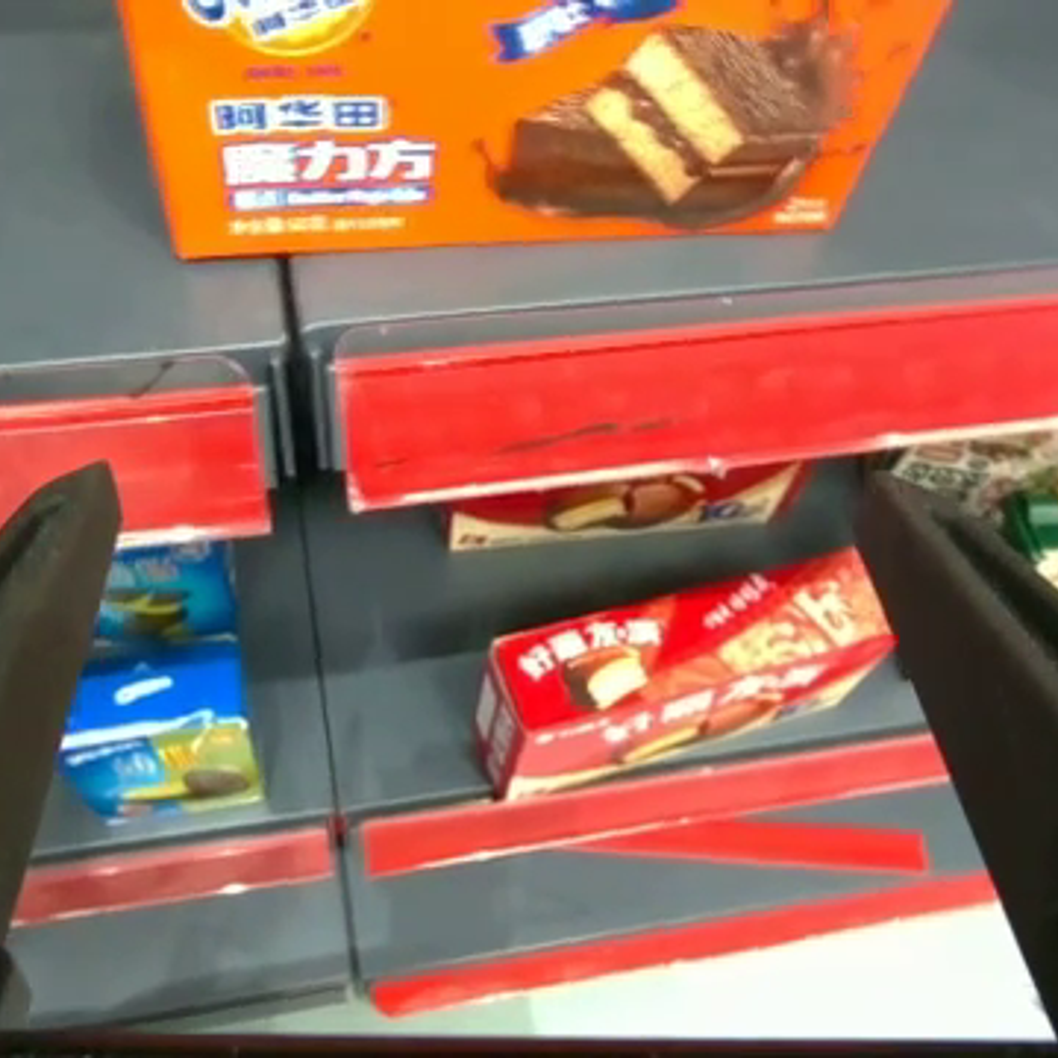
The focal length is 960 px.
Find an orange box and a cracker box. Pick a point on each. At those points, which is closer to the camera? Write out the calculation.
Orange box: pixel (365, 121), depth ≈ 23.1 cm
Cracker box: pixel (648, 677), depth ≈ 53.2 cm
Comparison: 23.1 < 53.2
Answer: orange box
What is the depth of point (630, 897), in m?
0.928
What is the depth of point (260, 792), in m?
0.577
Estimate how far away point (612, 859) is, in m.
0.939
